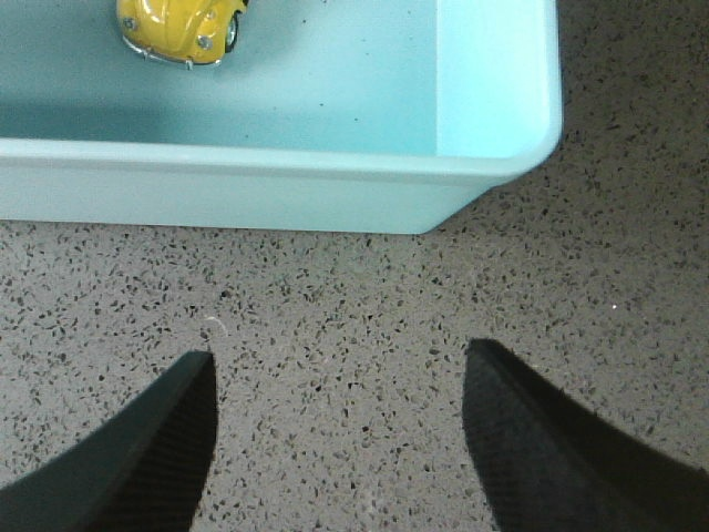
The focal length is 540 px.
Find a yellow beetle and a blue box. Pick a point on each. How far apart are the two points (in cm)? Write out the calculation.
Yellow beetle: at (181, 28), depth: about 21.4 cm
Blue box: at (487, 122), depth: about 16.7 cm
Gap in the image plane: about 11.8 cm
Depth gap = 21.4 - 16.7 = 4.7 cm
Straight-line distance = sqrt(gap in the image plane^2 + depth gap^2) = sqrt(11.8^2 + 4.7^2) = 12.7 cm
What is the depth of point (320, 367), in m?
0.210
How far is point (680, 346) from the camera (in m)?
0.215
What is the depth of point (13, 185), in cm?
15.4
